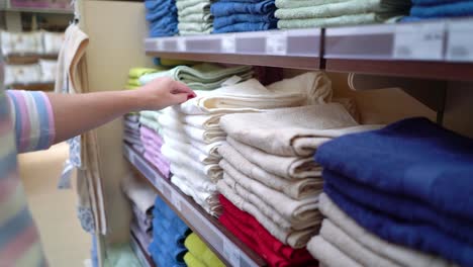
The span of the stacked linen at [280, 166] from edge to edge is 0.246 metres.
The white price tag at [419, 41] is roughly 0.078 metres across.
